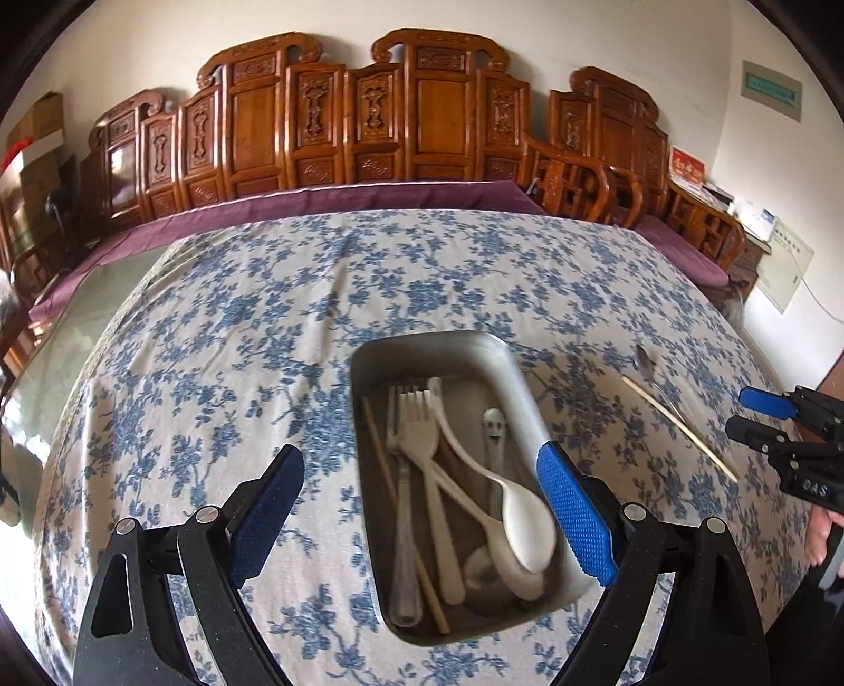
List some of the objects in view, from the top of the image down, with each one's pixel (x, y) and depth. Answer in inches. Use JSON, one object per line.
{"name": "carved wooden armchair", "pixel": [567, 184], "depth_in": 31.5}
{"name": "purple seat cushion", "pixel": [506, 196], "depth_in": 38.3}
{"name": "metal spoon", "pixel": [646, 366], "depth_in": 12.4}
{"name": "metal tray", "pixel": [478, 372], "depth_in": 11.1}
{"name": "white plastic fork", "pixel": [418, 431], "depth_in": 9.1}
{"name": "white plastic spoon", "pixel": [529, 526], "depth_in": 6.6}
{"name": "wooden chopstick", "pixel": [428, 588], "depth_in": 6.4}
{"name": "metal spoon", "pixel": [487, 595], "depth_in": 6.6}
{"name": "metal fork", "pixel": [405, 610], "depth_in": 5.9}

